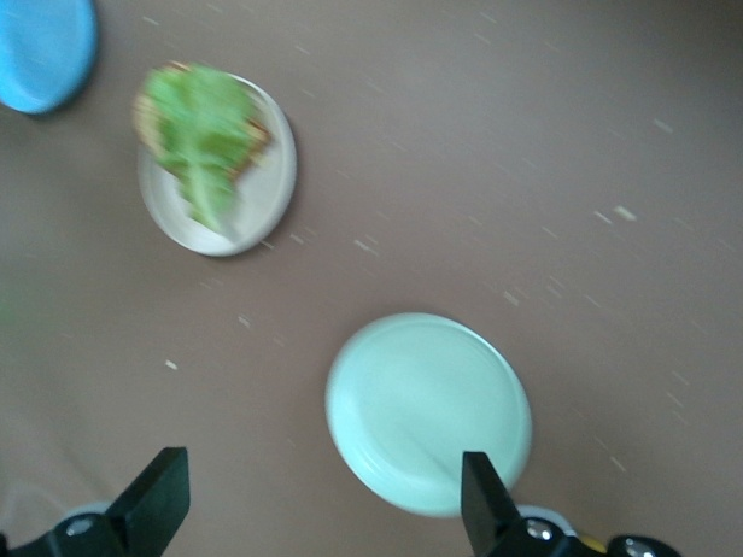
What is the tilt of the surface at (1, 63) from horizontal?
32°.
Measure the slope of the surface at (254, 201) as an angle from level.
3°.
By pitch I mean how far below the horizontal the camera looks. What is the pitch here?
72°.
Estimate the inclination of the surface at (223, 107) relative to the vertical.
59°.
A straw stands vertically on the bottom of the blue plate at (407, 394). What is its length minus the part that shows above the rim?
21 mm.
